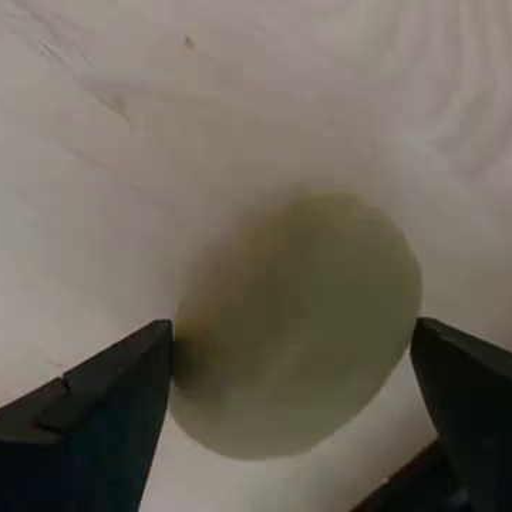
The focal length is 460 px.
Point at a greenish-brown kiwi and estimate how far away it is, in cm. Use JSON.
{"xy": [302, 327], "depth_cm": 11.1}
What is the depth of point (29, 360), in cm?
13.8
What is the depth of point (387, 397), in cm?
15.5
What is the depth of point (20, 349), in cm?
13.6
